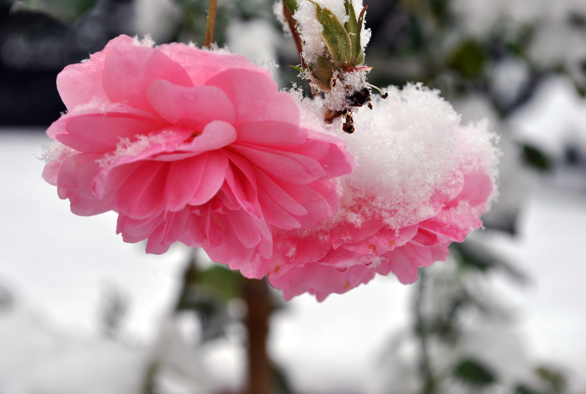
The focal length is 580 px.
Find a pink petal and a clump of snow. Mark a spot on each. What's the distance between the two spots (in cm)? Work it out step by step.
Pink petal: pixel (104, 113), depth ~ 11.5 cm
Clump of snow: pixel (405, 155), depth ~ 13.1 cm
Offset in the image plane ~ 6.3 cm
Depth offset = 13.1 - 11.5 = 1.6 cm
Total distance = sqrt(offset in the image plane**2 + depth offset**2) = sqrt(6.3**2 + 1.6**2) = 6.5 cm
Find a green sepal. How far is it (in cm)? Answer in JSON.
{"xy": [359, 47], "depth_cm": 12.7}
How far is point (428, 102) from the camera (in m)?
0.142
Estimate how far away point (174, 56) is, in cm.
11.3
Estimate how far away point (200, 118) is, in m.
0.117
